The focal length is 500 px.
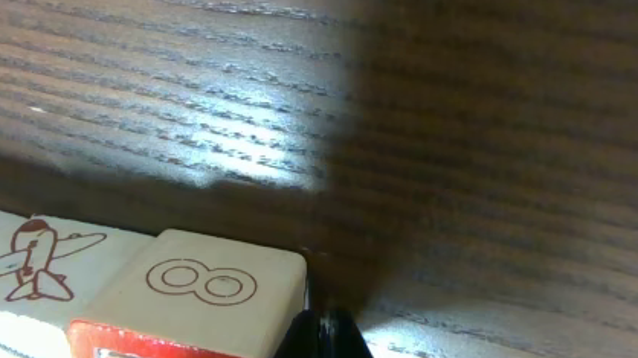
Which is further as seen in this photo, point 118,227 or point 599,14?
point 118,227

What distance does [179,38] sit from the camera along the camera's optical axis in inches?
3.28

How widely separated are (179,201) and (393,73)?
0.155 feet

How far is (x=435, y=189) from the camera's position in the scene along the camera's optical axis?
0.281 ft

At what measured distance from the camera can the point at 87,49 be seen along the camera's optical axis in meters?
0.087

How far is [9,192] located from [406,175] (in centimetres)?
8.1

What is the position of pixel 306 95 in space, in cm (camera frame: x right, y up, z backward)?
(-0.2, 1.4, -8.4)

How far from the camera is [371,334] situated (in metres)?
0.099

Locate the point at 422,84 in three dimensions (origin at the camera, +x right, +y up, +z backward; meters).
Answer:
(0.017, 0.015, -0.080)

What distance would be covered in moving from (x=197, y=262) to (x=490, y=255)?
52mm

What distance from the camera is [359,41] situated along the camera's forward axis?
0.079m

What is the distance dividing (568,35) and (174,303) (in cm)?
7.4

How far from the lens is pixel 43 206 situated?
10.2 centimetres

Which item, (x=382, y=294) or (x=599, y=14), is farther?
(x=382, y=294)

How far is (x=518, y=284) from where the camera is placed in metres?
0.089

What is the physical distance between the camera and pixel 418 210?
0.088 m

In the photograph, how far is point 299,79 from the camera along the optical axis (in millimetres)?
83

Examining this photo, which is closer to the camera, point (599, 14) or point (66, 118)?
point (599, 14)

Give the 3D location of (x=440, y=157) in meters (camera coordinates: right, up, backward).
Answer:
(0.020, 0.004, -0.084)

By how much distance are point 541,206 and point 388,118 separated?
30 mm
